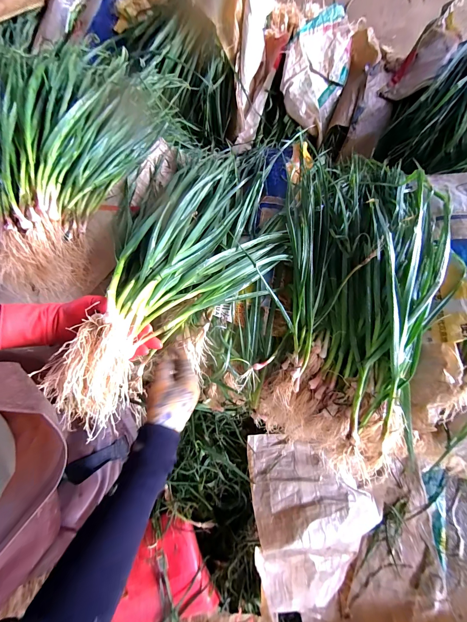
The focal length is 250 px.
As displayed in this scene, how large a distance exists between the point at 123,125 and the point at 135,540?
32.81 inches

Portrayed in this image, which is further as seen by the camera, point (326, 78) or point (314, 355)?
point (326, 78)

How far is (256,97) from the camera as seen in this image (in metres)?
0.84

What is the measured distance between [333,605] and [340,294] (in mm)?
1338

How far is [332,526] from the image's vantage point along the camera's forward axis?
883 mm

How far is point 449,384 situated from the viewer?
1.597ft

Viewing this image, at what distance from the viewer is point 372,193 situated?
586mm

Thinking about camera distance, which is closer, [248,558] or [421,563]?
[248,558]

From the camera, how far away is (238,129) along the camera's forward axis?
2.811ft

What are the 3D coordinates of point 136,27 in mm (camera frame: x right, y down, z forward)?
(-315, -925, 829)

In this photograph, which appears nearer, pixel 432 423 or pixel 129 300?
pixel 129 300

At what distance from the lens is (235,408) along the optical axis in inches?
24.05

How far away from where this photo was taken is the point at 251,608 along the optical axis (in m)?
1.00

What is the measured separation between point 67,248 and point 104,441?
1.338ft

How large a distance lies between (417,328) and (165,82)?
3.025 feet

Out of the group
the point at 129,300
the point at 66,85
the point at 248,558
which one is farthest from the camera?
the point at 248,558

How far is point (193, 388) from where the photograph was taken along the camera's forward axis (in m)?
0.37

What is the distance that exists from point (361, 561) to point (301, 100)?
1.77 metres

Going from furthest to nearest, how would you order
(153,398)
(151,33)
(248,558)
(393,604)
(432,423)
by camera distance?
(393,604) → (248,558) → (151,33) → (432,423) → (153,398)

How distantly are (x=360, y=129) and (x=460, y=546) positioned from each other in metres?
1.70

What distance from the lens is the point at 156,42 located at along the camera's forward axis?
0.77m

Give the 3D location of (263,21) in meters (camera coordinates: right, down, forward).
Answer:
(0.098, -0.958, 0.841)

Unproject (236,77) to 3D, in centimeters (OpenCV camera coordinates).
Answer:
(0.9, -75.5, 82.3)
